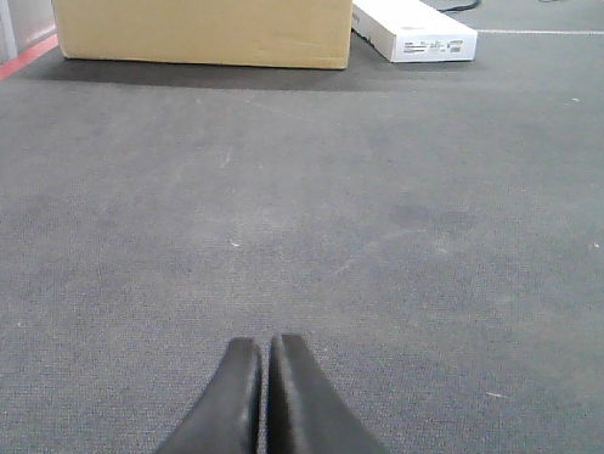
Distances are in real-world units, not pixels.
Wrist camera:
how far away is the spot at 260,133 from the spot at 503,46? ~65.4 cm.
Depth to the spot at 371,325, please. ~38.5 cm.
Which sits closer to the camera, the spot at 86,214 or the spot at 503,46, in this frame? The spot at 86,214.
